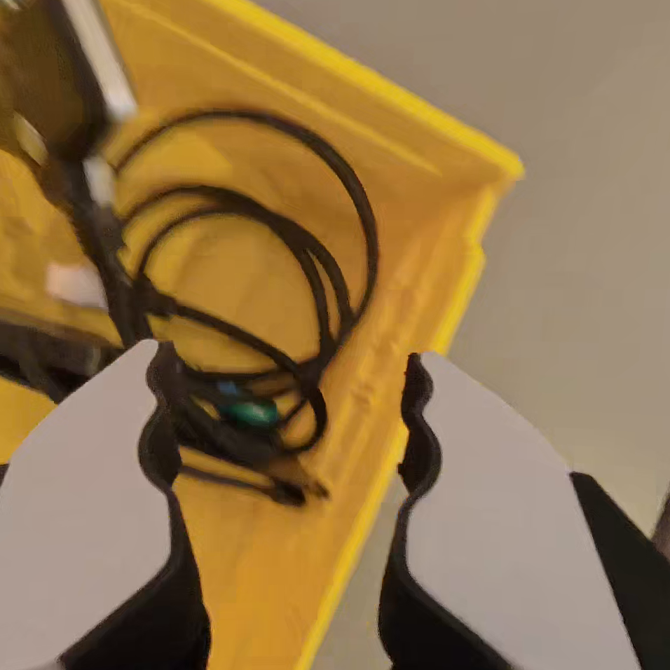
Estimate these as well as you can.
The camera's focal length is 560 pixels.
1. What's the z-distance of the green plug at pixel x=254, y=412 from the camera? A rough figure will do. Spell it out.
Two hundred sixty-five millimetres
2. Find which of pixel x=320, y=84 and the small black switch at pixel x=46, y=73 lies farther from the camera.
Pixel x=320, y=84
3. How far apart are the small black switch at pixel x=46, y=73 and the green plug at pixel x=254, y=412 in real space, point to point? A rough figure will do. Spell it out.
One hundred fifty-six millimetres
4. How far from the camera would you say pixel x=5, y=326 is? A rough figure will do. Spell it out.
Two hundred six millimetres
5. Depth to pixel x=525, y=29, please. A rough figure will do. Spell it out.
Three hundred thirty-three millimetres
6. am i right that pixel x=565, y=429 is further from camera than pixel x=153, y=106
Write 1 for yes and 0 for no.
1
7. Is pixel x=594, y=13 nearer than 200 millimetres to the camera or not? Write 1 for yes and 0 for no.
0
8. is pixel x=659, y=404 further away than 210 millimetres from cam
Write 1 for yes and 0 for no.
1
